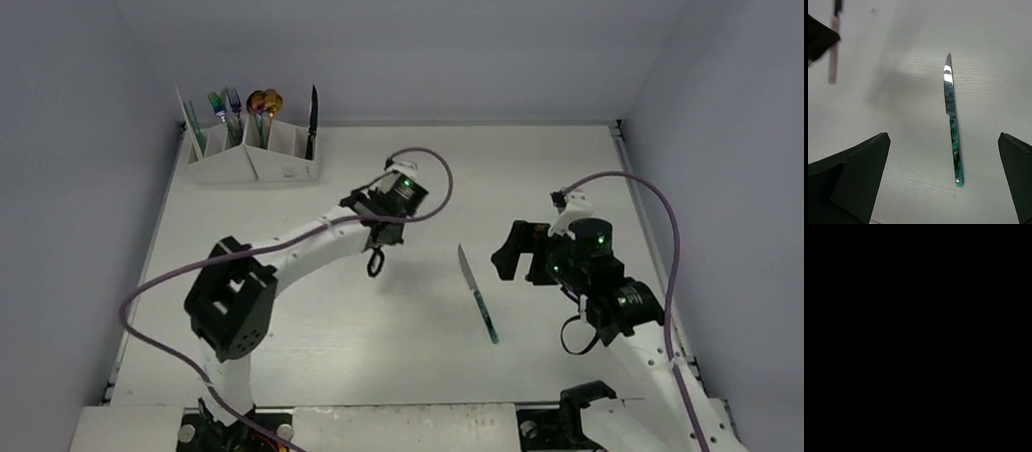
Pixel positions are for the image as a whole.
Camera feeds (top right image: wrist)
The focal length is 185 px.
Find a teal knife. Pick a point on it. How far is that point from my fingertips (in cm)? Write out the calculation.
Where the fingertips would meet: at (942, 137), depth ~ 14.9 cm
Teal knife: at (953, 123), depth ~ 31.7 cm
Ahead = object depth - fingertip depth = 31.7 - 14.9 = 16.8 cm
Right of the fingertips ~ 1.8 cm
Down from the fingertips ~ 0.0 cm
Straight-line distance = sqrt(ahead**2 + right**2 + down**2) = sqrt(16.8**2 + 1.8**2 + 0.0**2) = 16.9 cm
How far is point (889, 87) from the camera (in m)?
0.375
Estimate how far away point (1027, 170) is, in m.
0.096
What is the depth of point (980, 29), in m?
0.322
